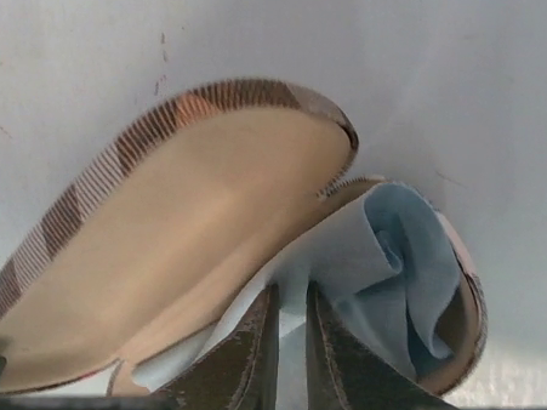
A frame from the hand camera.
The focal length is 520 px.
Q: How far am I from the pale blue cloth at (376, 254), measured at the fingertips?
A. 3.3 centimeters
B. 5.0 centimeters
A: A
